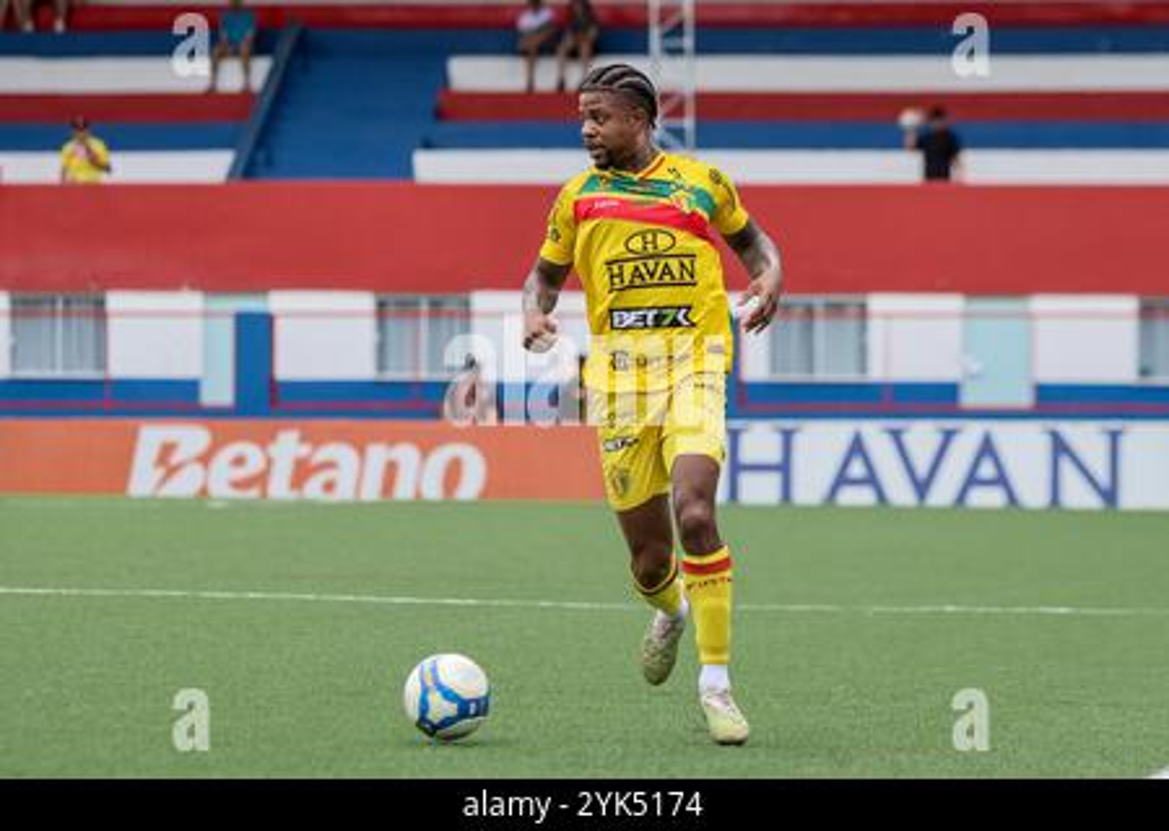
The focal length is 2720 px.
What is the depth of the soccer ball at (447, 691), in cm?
871.1
